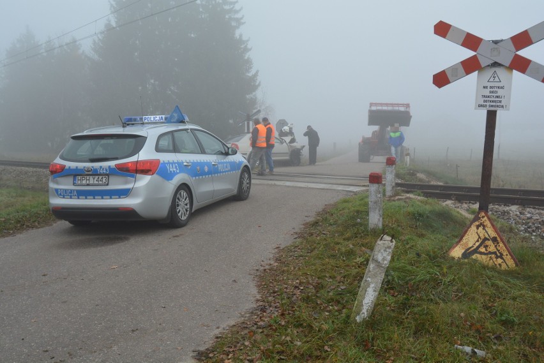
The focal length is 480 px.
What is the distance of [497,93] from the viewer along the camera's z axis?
5070 millimetres

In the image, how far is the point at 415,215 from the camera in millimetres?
6793

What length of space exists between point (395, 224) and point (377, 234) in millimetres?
466

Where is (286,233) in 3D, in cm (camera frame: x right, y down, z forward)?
(21, 75, 700)

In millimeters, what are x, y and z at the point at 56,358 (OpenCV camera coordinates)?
(-1529, 1255, 3428)

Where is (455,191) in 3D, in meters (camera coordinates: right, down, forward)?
(4.71, 0.26, 12.40)

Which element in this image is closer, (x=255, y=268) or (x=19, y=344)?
(x=19, y=344)

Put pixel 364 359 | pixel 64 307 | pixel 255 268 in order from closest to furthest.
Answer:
pixel 364 359 < pixel 64 307 < pixel 255 268

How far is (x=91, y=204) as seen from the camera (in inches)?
258

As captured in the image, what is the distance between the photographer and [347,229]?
6406 mm

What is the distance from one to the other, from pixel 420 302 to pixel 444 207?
4418 mm

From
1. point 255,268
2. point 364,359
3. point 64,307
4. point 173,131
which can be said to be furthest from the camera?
point 173,131

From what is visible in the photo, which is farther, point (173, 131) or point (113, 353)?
point (173, 131)

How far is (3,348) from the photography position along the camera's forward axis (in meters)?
3.57

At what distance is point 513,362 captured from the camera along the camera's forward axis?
11.0ft

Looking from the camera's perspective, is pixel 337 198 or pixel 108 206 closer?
pixel 108 206

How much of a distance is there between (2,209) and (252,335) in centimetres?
883

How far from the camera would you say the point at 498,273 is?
4.77m

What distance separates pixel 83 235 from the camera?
6980 mm

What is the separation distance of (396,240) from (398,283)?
120cm

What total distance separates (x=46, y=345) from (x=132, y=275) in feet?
5.09

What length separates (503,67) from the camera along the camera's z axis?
16.5 feet

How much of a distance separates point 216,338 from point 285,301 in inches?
32.8
